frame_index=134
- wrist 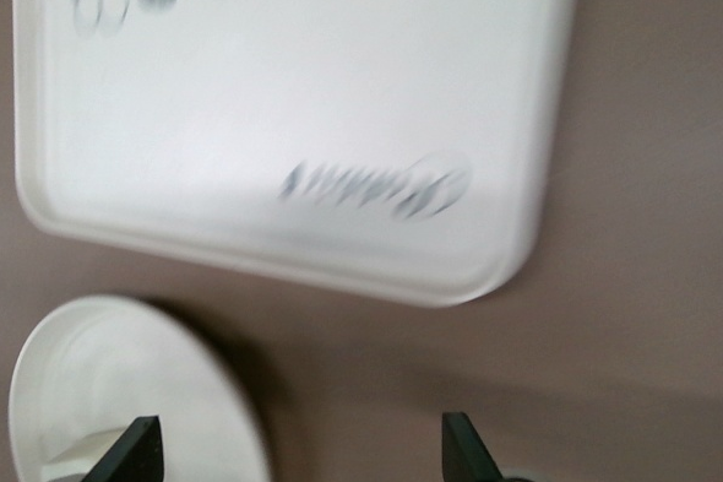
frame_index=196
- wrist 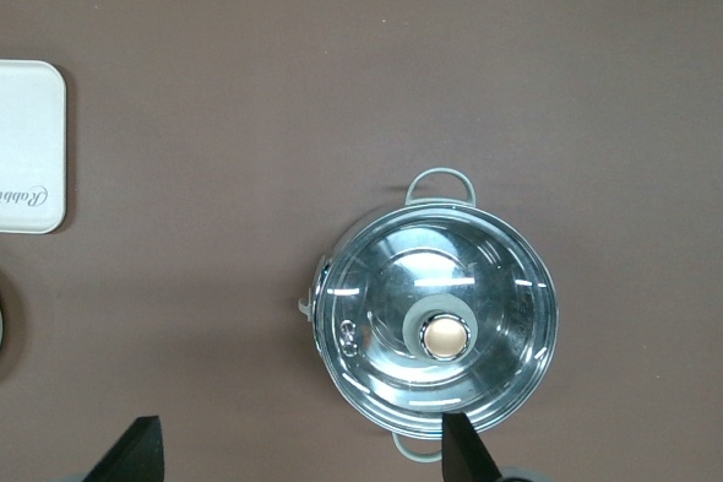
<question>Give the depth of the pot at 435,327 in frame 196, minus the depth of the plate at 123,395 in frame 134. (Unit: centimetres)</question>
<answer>12.3 cm</answer>
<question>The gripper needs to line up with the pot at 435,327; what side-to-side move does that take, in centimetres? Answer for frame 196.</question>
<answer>right by 10.3 cm</answer>
